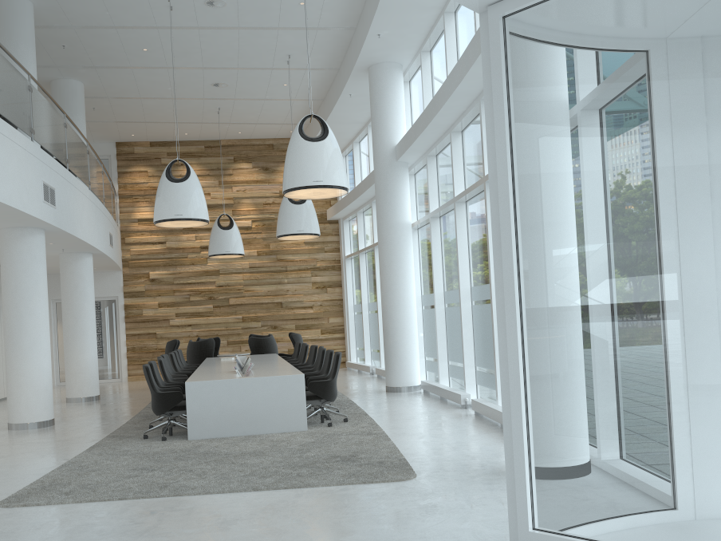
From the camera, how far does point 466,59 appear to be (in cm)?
870

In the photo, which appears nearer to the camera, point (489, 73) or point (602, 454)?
point (602, 454)

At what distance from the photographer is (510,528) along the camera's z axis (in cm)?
395

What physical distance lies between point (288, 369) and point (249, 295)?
33.9 feet

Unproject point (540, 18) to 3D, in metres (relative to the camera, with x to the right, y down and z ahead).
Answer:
(0.96, -1.34, 3.86)

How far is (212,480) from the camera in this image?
6.32 meters

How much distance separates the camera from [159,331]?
1969 centimetres

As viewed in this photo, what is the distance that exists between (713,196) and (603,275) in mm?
622

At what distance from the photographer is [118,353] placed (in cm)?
1962

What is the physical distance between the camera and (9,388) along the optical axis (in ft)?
35.1

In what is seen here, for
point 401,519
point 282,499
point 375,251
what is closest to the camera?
point 401,519

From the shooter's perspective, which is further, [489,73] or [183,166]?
[183,166]

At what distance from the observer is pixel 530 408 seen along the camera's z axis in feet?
12.7

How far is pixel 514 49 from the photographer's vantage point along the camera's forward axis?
397 centimetres

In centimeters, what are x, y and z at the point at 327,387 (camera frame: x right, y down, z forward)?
(-44, 155, 928)

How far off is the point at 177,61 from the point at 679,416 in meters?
13.0

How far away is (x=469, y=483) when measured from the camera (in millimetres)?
5782

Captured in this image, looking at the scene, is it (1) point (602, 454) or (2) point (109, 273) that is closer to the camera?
(1) point (602, 454)

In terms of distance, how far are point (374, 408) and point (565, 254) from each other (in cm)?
761

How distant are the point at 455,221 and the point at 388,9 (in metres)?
3.44

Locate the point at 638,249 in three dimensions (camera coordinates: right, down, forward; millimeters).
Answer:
(1349, -101, 3462)

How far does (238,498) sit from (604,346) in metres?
3.43

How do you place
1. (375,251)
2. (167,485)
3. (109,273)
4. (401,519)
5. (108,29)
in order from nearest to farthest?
(401,519) → (167,485) → (108,29) → (375,251) → (109,273)
